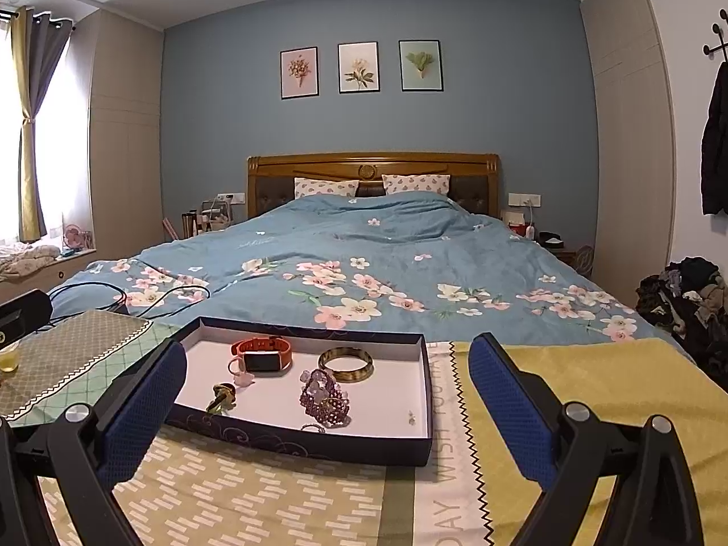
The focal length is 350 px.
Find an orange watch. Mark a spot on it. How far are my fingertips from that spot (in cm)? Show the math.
Where the fingertips would meet: pixel (328, 340), depth ≈ 12.9 cm
Orange watch: pixel (259, 354), depth ≈ 37.1 cm
Forward = object depth - fingertip depth = 37.1 - 12.9 = 24.2 cm
Right of the fingertips ≈ -7.5 cm
Down from the fingertips ≈ 8.6 cm
Distance = sqrt(forward^2 + right^2 + down^2) = sqrt(24.2^2 + (-7.5)^2 + 8.6^2) = 26.8 cm
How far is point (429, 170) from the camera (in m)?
2.23
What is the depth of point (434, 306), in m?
0.78
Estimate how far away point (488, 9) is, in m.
1.96
